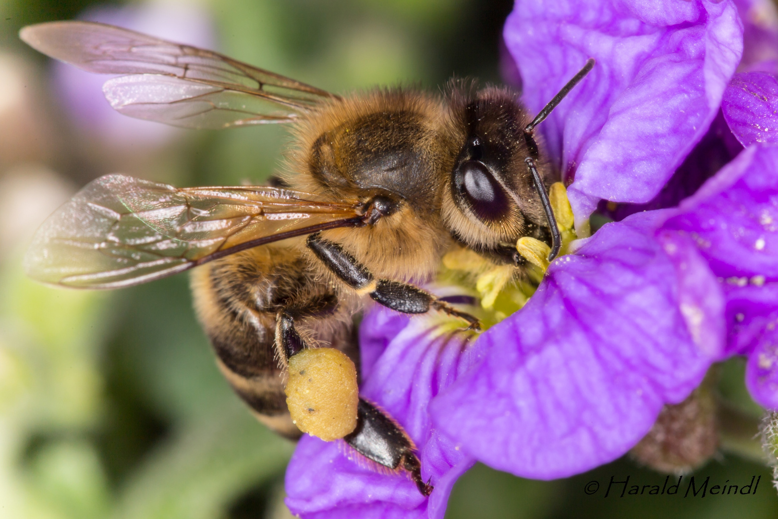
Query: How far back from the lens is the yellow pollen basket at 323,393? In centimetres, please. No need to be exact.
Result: 4 cm.
